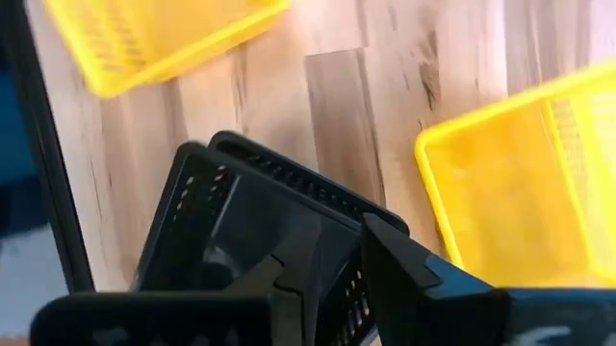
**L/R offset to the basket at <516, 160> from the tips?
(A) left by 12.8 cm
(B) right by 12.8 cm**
B

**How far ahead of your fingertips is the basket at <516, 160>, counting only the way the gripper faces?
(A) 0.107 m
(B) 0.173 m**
A

